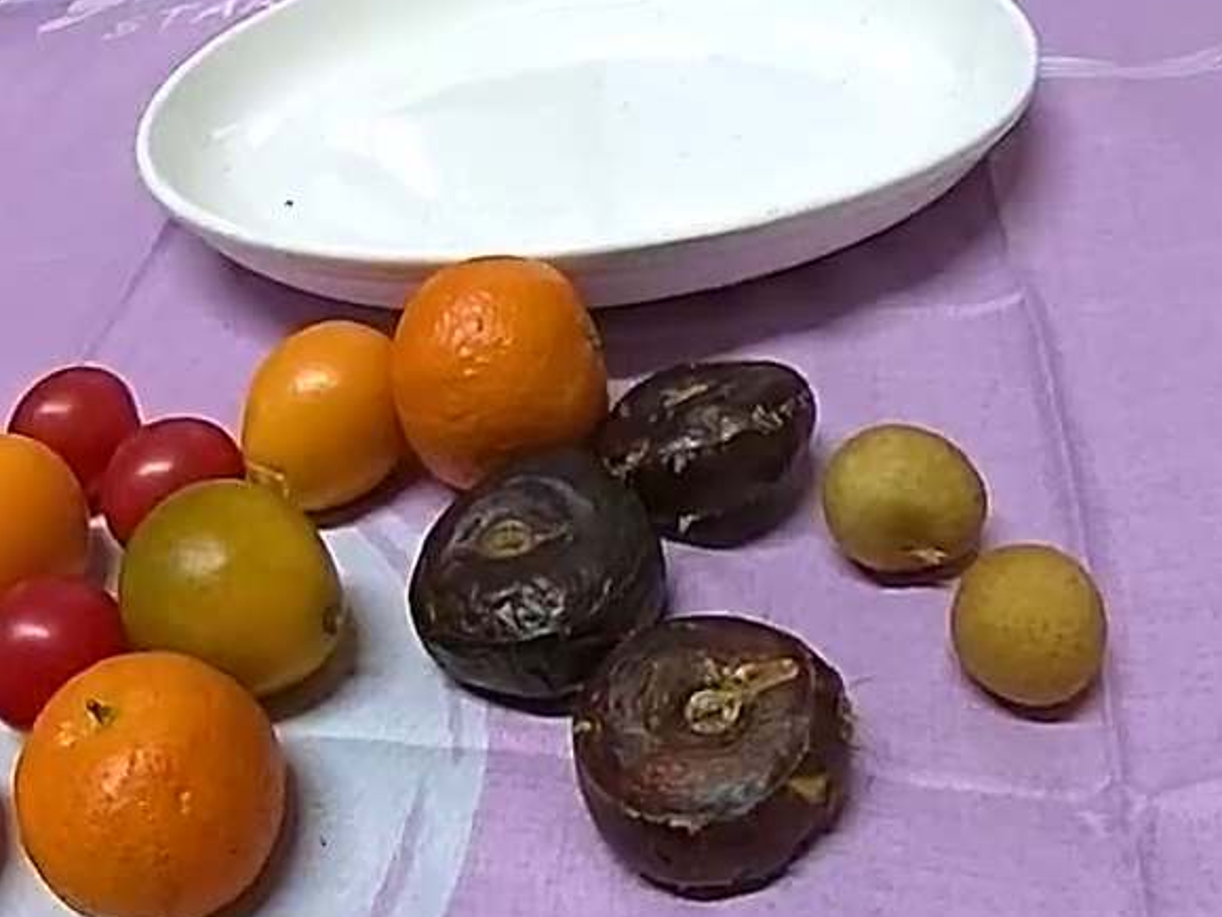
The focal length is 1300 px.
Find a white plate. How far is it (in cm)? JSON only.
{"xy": [664, 104], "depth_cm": 37.2}
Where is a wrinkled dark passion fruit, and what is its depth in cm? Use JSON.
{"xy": [536, 570], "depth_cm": 21.2}
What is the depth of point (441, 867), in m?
0.196
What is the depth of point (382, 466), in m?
0.250
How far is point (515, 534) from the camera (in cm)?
22.0
